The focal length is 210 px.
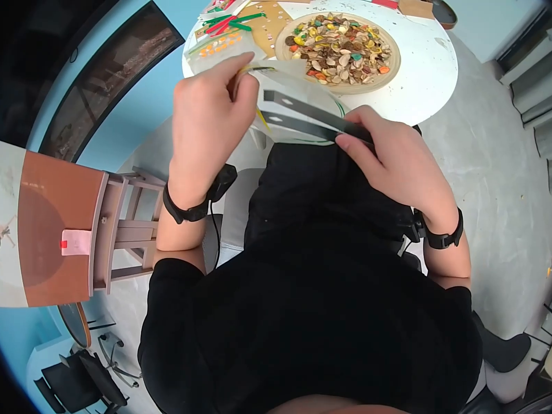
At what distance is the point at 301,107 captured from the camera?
240mm

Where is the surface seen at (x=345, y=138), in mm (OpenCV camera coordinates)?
(74, -74, 213)

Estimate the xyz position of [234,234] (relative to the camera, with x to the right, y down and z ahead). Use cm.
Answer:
(-12.6, 8.3, 63.2)

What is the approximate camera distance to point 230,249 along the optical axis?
2.108ft

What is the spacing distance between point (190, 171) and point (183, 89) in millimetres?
80

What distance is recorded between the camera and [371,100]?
0.39 meters

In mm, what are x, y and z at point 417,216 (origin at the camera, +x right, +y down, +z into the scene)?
(196, 13, 246)

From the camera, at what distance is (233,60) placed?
155 millimetres

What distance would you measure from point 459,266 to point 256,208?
0.47 metres

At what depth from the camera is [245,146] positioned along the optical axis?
1.08 metres

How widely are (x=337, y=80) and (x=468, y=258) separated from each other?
1.392 feet

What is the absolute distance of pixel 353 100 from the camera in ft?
1.29

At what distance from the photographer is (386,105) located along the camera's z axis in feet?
1.25

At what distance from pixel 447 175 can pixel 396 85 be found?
798 mm

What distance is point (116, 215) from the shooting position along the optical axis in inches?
26.19

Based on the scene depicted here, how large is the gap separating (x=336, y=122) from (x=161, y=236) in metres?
0.31

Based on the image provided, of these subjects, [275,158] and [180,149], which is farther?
[275,158]

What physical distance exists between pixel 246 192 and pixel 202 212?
35.5 cm

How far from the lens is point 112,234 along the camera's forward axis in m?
0.66
